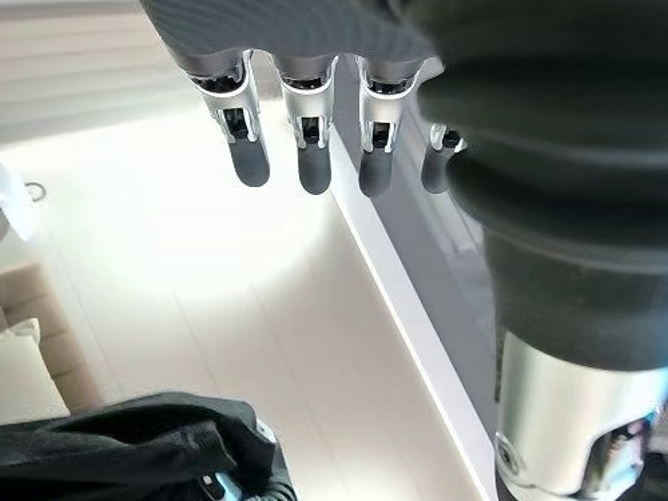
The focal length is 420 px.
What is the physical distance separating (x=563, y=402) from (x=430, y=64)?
0.079 metres

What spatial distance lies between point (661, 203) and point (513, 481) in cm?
6.0

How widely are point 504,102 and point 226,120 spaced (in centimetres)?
12.3

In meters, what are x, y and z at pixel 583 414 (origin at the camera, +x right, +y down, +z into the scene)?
(0.039, 0.026, 0.063)

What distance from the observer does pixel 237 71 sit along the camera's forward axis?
131 mm

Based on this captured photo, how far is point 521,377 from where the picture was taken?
66mm

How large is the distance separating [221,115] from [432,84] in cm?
10.8

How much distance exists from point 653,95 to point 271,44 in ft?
0.222

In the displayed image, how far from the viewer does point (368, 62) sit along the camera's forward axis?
5.41 inches

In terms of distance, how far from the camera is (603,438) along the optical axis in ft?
0.210

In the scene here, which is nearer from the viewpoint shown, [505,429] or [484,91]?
[484,91]

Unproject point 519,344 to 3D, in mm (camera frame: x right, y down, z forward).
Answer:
(29, 15, 64)

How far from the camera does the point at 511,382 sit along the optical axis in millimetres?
69

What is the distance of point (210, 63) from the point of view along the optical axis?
109mm

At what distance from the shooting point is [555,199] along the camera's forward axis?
5.0cm

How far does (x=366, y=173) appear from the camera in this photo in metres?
0.190

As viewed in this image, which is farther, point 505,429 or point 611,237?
point 505,429

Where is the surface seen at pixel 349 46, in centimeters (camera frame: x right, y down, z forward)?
(0.3, -3.9, 8.2)

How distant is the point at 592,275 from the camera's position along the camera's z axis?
5.0 centimetres
